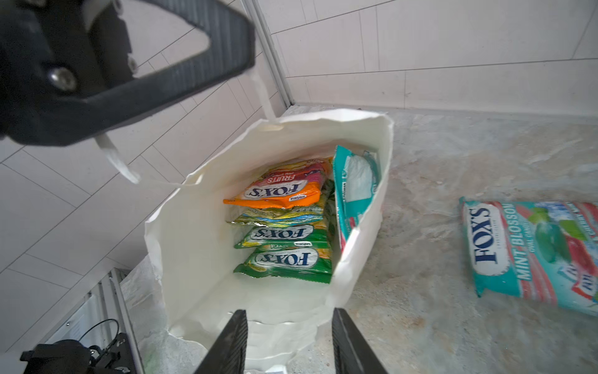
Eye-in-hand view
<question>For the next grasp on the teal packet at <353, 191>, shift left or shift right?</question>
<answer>right</answer>
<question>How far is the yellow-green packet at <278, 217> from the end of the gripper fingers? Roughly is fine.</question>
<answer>18cm</answer>
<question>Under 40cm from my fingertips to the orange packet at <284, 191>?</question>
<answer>yes</answer>
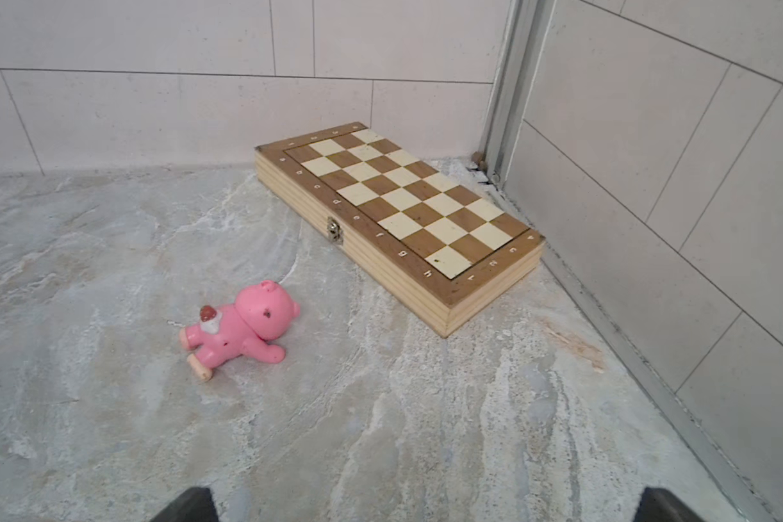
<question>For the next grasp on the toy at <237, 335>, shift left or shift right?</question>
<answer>left</answer>
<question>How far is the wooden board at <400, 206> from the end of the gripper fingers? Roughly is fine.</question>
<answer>28cm</answer>
